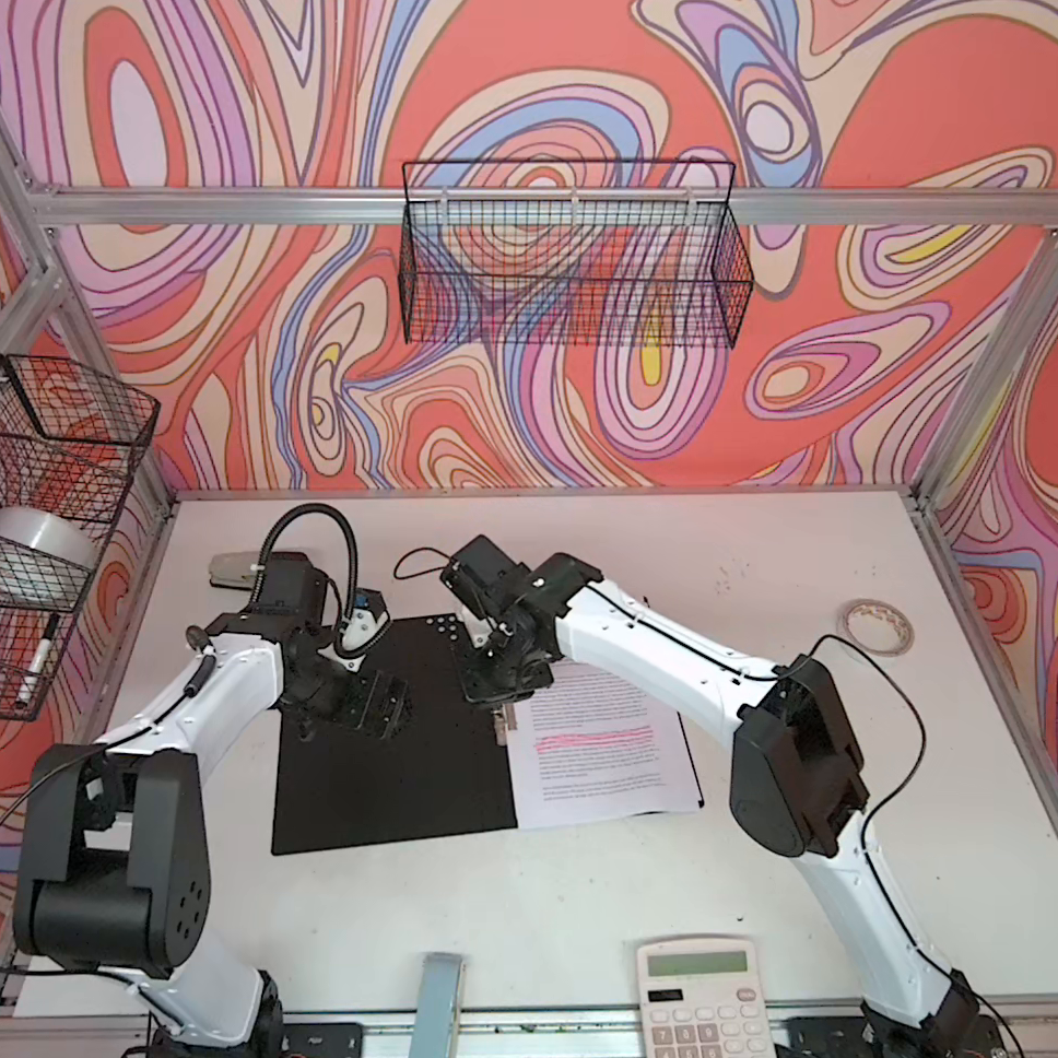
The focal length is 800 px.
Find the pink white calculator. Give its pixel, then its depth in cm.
(713, 1051), 73.7 cm
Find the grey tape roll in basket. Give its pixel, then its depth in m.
(73, 545), 0.750 m
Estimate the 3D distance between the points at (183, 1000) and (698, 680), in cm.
42.2
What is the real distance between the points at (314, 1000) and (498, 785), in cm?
29.2
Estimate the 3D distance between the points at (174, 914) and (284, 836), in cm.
44.4
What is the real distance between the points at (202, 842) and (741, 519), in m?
0.94
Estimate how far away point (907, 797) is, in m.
0.59
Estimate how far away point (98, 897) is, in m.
0.46
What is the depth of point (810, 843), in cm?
57.2
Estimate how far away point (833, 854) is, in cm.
59.2
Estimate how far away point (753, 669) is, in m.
0.59
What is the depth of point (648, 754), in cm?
94.9
